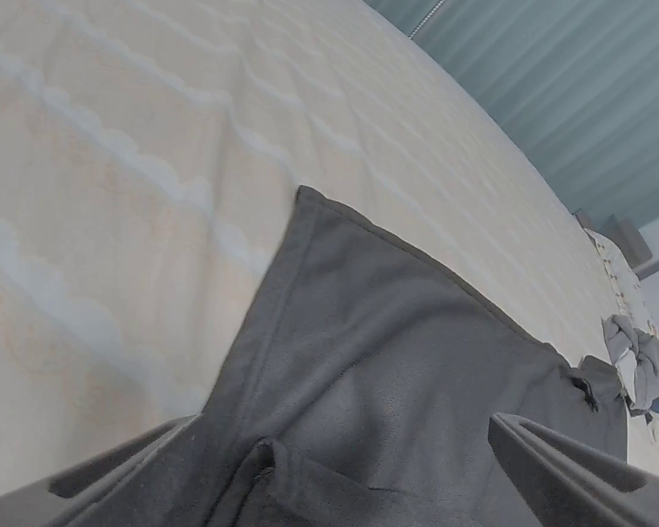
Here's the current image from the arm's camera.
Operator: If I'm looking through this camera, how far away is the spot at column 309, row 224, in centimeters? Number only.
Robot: 17.8
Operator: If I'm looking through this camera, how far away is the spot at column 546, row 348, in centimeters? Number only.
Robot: 28.2
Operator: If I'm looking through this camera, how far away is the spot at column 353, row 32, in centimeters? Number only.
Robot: 53.3
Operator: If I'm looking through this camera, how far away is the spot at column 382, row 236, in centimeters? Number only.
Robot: 20.9
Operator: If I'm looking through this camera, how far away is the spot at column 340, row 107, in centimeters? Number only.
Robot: 29.9
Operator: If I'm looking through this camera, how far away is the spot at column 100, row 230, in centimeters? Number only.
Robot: 11.7
